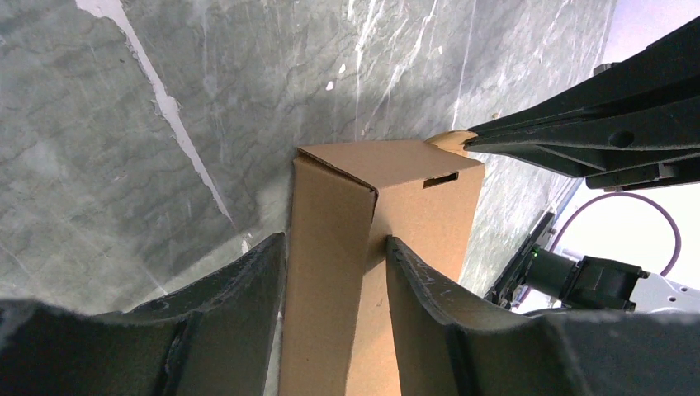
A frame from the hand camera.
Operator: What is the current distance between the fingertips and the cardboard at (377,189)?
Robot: Approximately 1.3 inches.
